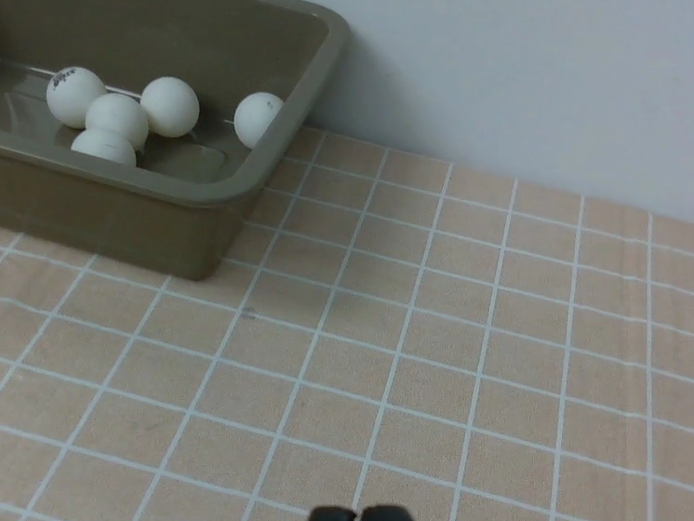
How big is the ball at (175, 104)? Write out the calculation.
Real size: about 3.6 cm
Endpoints: (147, 116), (196, 97)
Size in pixels = sqrt((196 - 147)^2 + (116 - 97)^2) = 53 px
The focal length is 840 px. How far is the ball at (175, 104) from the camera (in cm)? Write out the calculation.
Depth = focal length * real size / size in pixels = 840 * 3.6 / 53 = 57.1 cm
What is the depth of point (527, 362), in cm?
48.7
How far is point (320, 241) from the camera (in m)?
0.538
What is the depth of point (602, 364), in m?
0.492
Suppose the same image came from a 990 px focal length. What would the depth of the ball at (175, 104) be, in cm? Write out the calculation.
Depth = focal length * real size / size in pixels = 990 * 3.6 / 53 = 67.2 cm
